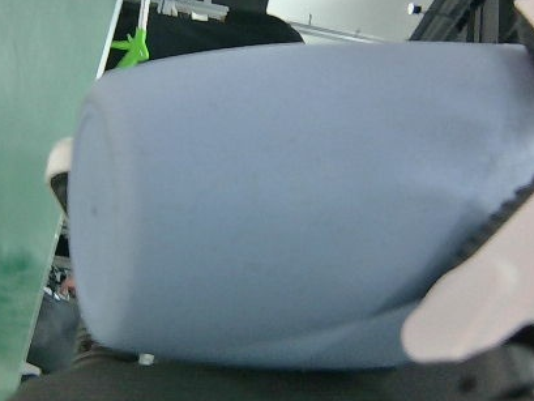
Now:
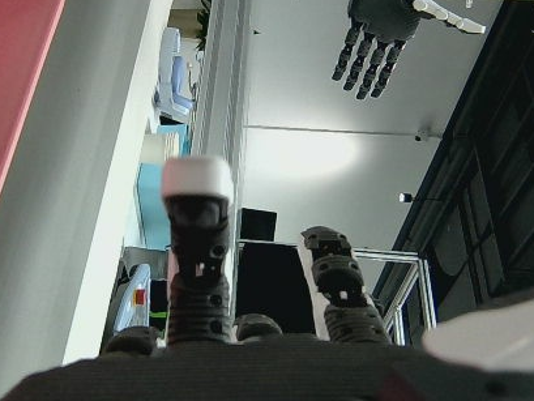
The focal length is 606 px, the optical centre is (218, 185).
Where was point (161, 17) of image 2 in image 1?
out of view
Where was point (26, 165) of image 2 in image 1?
out of view
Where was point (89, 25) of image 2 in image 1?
out of view
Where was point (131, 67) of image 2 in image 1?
out of view
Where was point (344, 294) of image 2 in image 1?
moved
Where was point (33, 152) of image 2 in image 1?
out of view
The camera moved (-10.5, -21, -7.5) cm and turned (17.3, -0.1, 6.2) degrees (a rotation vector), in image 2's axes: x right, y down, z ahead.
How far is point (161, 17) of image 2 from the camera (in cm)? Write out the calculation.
Match in image 1: out of view, so can't triangulate
Depth ≈ 121.5 cm
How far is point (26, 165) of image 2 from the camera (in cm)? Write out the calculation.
Match in image 1: out of view, so can't triangulate
Depth ≈ 54.8 cm
